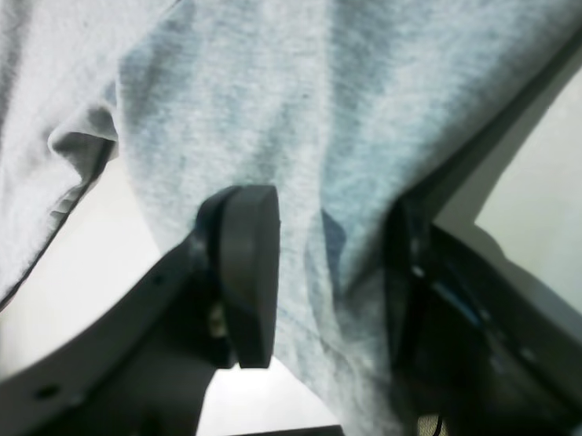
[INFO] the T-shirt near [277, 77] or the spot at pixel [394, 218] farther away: the T-shirt near [277, 77]
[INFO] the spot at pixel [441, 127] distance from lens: 4 inches
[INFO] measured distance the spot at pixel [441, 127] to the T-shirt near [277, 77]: 2 inches
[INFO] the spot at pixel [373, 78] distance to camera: 4 inches
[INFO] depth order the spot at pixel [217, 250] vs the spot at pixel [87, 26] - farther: the spot at pixel [87, 26]
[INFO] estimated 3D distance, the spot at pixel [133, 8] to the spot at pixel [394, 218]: 6 inches
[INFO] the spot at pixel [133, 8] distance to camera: 7 inches
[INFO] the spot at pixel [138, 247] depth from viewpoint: 8 inches
